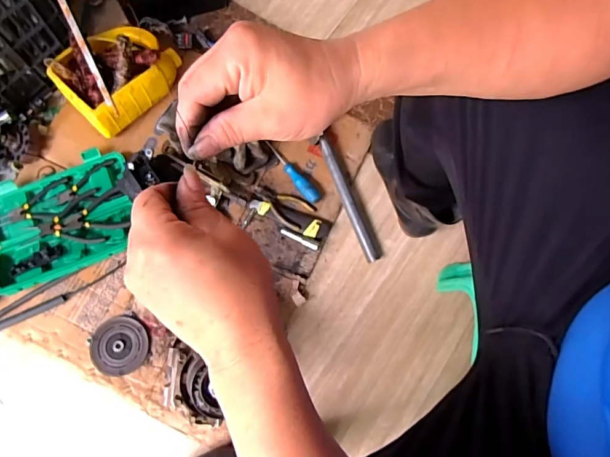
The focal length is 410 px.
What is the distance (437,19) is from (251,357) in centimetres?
24.0

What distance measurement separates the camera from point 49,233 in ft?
2.469

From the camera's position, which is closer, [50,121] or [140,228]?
[140,228]

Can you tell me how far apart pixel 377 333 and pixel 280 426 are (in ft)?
1.934

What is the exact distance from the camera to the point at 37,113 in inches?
33.36

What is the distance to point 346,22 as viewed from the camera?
3.118 ft

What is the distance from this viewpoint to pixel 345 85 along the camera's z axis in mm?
256

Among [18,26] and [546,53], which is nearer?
[546,53]

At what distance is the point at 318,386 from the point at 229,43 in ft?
2.116

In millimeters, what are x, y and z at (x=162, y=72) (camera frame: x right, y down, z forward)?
(-287, -313, 796)

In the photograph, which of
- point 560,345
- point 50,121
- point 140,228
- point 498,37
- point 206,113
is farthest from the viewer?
point 50,121

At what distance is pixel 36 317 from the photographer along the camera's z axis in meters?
0.745

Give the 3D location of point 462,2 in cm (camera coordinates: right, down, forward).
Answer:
(10.3, -15.0, 28.1)

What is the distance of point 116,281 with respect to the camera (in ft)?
2.523

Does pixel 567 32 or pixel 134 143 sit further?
pixel 134 143

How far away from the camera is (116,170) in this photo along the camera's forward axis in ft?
2.635

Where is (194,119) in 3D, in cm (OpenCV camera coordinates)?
(-6.9, -6.8, 25.1)

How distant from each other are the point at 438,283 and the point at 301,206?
0.298 meters

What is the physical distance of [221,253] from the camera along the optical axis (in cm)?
22.3

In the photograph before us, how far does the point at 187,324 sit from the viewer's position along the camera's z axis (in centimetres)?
22.8

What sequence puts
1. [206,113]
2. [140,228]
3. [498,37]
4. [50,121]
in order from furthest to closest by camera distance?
[50,121]
[498,37]
[206,113]
[140,228]

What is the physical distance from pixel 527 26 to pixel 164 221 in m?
0.262
